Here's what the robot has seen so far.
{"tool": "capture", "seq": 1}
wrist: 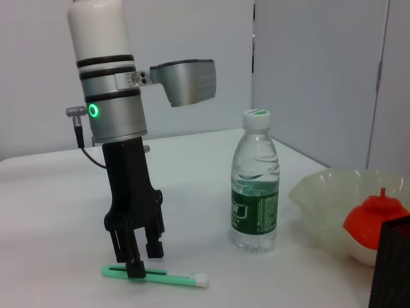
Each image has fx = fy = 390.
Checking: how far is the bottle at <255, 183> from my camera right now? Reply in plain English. That's 464 mm.
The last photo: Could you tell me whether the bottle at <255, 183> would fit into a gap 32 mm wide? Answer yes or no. No.
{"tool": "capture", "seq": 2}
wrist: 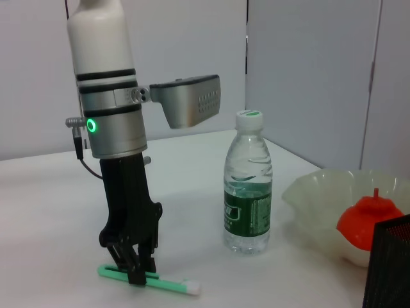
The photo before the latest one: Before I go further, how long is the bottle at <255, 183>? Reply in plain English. It measures roughly 180 mm.
